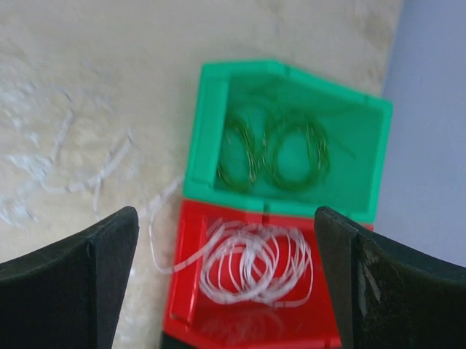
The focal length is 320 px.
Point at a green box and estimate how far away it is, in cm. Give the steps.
Position in the image: (265, 86)
Endpoints: (194, 126), (384, 154)
Size in pixels = √((384 - 194)² + (154 - 126)²) = 192 px
True size ≈ 18.3 cm
Depth = focal length · true size / size in pixels = 320 · 18.3 / 192 = 30.5 cm
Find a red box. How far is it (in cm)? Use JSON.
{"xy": [209, 325], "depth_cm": 28.5}
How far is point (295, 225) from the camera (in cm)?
26.8
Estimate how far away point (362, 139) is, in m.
0.32
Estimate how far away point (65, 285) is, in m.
0.08
